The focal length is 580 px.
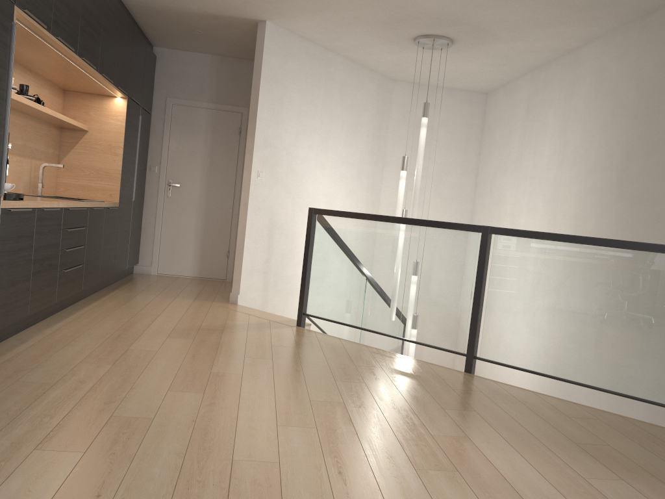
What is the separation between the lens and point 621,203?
437 cm

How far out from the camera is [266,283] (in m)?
5.84

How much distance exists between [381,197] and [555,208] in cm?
243

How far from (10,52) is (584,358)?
3.68 m

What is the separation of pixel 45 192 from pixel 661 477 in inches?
205

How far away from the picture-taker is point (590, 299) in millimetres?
3452

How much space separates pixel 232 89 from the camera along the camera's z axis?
6955 millimetres

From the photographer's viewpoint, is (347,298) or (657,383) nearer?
(657,383)

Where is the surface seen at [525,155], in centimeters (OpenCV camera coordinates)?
(203, -99, 608)

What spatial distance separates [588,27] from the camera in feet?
15.4

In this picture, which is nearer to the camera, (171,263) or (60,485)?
(60,485)

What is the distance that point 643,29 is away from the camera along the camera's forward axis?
14.2 feet

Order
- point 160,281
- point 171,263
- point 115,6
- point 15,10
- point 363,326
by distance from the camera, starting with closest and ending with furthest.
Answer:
point 15,10 < point 363,326 < point 115,6 < point 160,281 < point 171,263

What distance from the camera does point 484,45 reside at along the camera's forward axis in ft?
17.8

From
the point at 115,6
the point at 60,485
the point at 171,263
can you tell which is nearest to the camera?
the point at 60,485

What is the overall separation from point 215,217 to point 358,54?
8.40 ft

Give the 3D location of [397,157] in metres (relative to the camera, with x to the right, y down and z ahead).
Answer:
(0.81, -1.16, 7.26)

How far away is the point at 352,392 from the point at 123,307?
8.27ft

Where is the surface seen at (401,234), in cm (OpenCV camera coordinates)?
(51, -11, 427)

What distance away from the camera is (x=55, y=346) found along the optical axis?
3465 millimetres

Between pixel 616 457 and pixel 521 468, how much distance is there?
1.88 ft

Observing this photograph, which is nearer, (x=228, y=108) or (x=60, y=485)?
(x=60, y=485)

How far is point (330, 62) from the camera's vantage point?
6.19m
